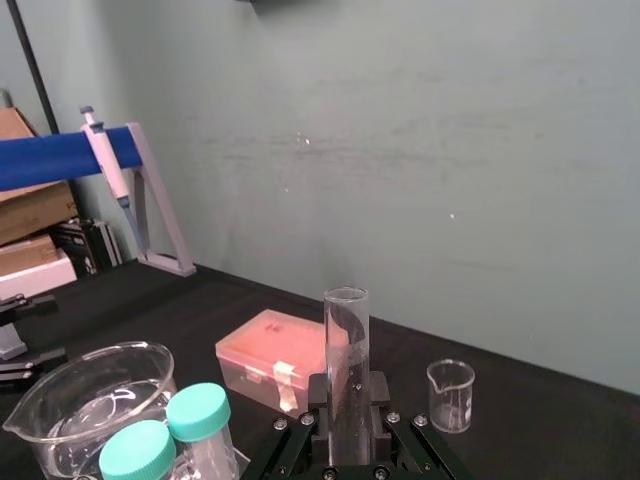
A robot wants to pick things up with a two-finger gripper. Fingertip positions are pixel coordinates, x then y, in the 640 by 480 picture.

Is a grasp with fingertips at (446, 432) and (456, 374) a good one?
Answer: Yes

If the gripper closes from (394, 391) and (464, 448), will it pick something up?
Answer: No

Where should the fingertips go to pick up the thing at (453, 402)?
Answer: [[415, 396], [486, 404]]

